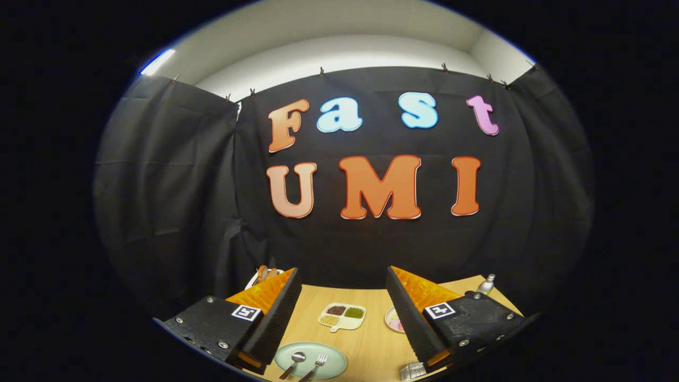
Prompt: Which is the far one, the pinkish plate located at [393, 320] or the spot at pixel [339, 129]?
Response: spot at pixel [339, 129]

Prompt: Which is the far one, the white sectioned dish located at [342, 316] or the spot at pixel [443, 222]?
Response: spot at pixel [443, 222]

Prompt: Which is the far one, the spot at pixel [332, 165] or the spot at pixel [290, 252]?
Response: spot at pixel [290, 252]

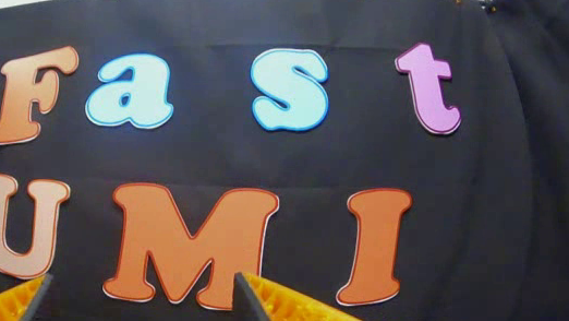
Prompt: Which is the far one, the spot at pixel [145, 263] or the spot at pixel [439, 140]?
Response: spot at pixel [439, 140]

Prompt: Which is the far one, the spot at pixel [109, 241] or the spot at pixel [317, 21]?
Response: spot at pixel [317, 21]

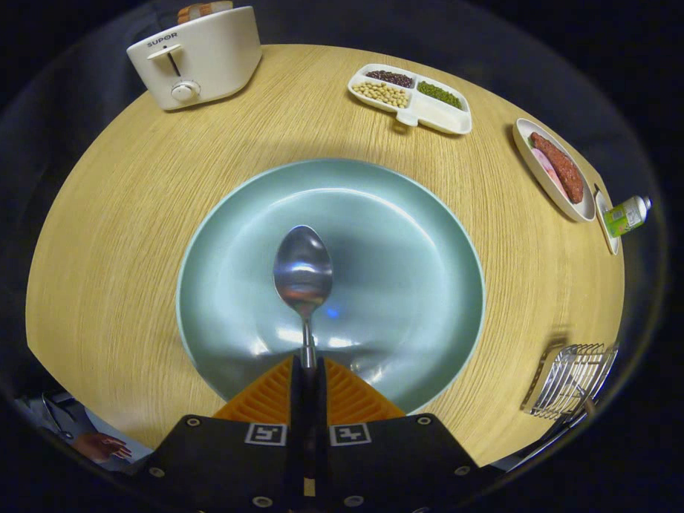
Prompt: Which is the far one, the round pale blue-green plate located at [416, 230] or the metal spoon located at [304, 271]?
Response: round pale blue-green plate

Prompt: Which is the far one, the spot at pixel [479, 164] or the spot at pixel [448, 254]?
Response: spot at pixel [479, 164]

